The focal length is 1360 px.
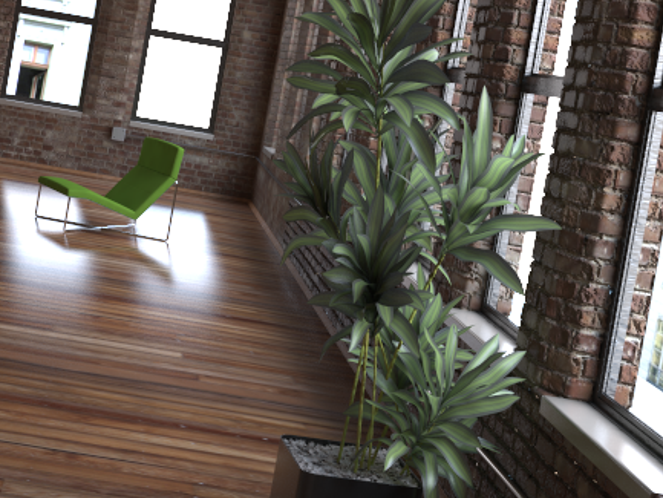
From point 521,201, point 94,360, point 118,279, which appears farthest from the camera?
point 118,279

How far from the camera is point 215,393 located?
6.59m

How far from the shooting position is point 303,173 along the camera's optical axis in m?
4.61

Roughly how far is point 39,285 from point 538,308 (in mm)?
4342

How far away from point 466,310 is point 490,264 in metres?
1.71

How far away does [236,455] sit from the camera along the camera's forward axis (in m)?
5.66

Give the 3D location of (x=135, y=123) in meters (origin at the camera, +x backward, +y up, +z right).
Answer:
(-14.95, 1.38, -2.18)

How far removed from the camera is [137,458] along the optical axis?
5348 millimetres

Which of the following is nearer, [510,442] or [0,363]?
[510,442]

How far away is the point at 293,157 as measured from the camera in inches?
180

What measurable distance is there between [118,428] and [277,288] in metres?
4.25

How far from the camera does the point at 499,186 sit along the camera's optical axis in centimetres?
435

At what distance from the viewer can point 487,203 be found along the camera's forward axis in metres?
4.29

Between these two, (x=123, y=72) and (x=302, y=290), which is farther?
(x=123, y=72)

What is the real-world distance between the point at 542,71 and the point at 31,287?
379 cm

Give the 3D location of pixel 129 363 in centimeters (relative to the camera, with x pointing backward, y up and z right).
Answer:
(-682, -57, -101)

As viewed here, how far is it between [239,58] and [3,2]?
8.85ft

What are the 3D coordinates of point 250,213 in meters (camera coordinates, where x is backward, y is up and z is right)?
(-14.24, 0.37, -0.85)

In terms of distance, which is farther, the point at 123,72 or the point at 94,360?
the point at 123,72

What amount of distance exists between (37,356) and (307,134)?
5525 mm

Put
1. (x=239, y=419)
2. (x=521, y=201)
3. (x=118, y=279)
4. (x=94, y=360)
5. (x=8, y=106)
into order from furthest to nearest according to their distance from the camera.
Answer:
(x=8, y=106) → (x=118, y=279) → (x=94, y=360) → (x=239, y=419) → (x=521, y=201)

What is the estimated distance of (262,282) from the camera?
10.0 meters

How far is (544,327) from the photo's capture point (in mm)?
4687
